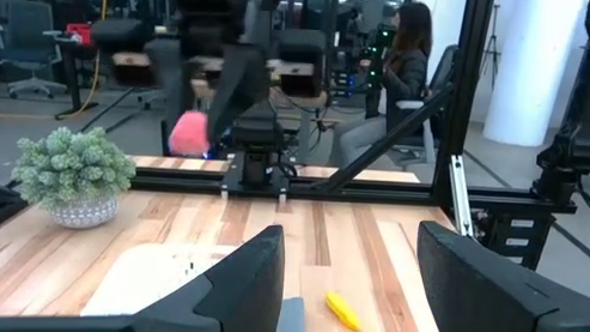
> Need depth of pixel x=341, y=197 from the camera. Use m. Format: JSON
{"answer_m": 0.74}
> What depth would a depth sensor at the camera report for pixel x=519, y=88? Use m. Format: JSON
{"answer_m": 4.23}
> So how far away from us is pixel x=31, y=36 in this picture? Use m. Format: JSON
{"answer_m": 4.70}
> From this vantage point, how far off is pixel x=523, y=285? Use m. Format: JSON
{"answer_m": 0.07}
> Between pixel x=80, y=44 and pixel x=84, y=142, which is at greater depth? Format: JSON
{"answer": "pixel x=80, y=44"}
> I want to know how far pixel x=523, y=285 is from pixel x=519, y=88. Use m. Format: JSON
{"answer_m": 4.94}
